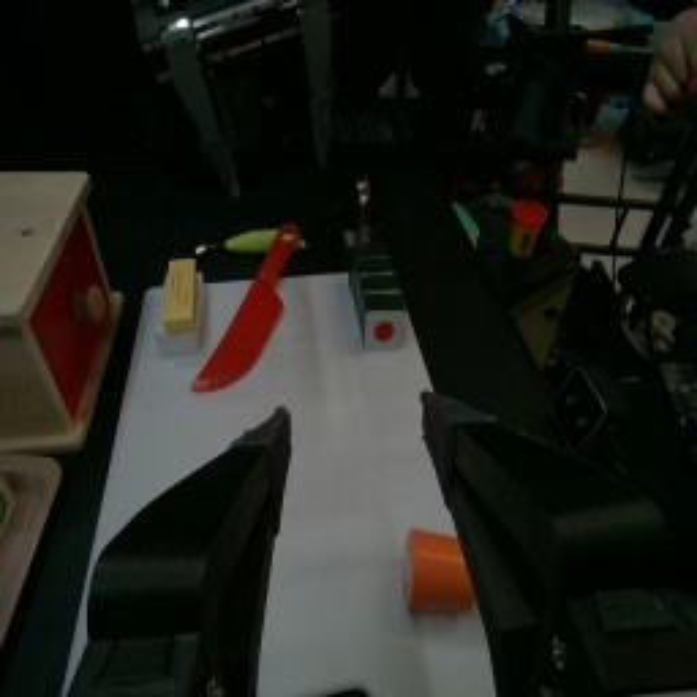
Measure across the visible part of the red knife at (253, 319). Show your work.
Real size ~ 18.9 cm
Edges: (213, 391), (299, 240)
Size in the image = sqrt((299 - 213)**2 + (391 - 240)**2) = 174 px
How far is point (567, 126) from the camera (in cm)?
70.9
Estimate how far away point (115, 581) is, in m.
0.071
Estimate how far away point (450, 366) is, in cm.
41.1
